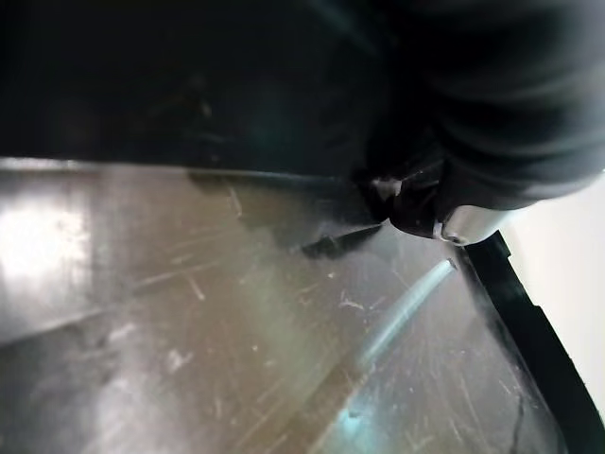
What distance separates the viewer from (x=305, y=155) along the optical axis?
0.085 meters

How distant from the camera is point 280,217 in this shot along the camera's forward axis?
0.269 feet

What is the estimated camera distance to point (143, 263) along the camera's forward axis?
0.172ft

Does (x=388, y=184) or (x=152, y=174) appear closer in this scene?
(x=152, y=174)

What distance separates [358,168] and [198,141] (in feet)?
0.193

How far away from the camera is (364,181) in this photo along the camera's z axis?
0.115 meters

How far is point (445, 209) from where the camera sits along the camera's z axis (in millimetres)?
83

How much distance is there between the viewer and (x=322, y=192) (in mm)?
100

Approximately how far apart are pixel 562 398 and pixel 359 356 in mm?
145

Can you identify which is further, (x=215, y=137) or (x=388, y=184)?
(x=388, y=184)

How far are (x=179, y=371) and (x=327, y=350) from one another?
37 mm

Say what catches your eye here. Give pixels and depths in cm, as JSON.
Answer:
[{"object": "glossy housing", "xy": [237, 330], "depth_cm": 5.9}]

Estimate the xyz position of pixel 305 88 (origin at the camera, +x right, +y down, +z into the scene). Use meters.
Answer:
(-0.001, -0.032, 0.061)

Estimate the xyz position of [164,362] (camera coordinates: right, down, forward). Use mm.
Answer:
(-25, 21, 48)

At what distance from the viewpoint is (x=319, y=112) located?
69 mm

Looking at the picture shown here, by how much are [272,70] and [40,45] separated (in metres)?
0.034

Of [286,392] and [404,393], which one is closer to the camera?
[286,392]

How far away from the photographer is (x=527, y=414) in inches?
5.20
